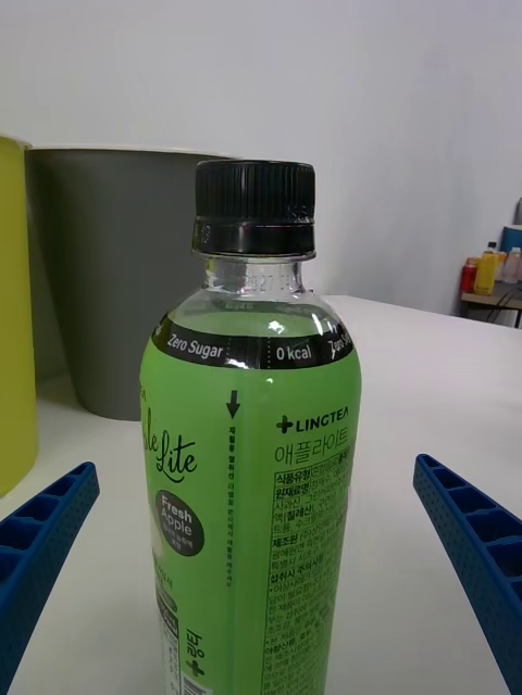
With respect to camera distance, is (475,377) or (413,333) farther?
(413,333)

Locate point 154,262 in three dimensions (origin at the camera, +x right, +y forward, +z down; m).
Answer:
(-0.083, 0.338, -0.069)

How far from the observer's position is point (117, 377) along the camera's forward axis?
378 mm

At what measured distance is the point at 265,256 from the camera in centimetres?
10.0

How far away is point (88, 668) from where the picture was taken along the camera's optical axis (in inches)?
7.42

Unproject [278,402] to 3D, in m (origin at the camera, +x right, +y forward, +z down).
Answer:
(0.004, 0.096, 0.012)

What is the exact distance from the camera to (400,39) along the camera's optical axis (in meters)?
0.896

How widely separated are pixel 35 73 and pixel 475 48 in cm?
131.2

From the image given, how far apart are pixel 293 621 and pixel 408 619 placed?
0.125m

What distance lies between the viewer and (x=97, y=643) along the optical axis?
7.84 inches

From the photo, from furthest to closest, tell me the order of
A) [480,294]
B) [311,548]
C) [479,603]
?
[480,294] → [311,548] → [479,603]

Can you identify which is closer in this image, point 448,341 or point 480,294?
point 448,341

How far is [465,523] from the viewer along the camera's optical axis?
0.103 metres

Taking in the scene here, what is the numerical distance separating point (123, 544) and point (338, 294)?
2.580 ft

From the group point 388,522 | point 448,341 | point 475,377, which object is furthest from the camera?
point 448,341

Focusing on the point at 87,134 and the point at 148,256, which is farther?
the point at 87,134

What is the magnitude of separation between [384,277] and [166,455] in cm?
111.2

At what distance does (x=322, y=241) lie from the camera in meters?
0.856

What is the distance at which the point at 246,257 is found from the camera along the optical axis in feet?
0.327

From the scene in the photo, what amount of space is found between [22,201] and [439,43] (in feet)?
3.851

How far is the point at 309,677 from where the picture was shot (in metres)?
0.137

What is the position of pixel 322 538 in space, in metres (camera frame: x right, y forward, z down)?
(0.017, 0.117, 0.052)

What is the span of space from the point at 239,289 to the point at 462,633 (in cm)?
20.9
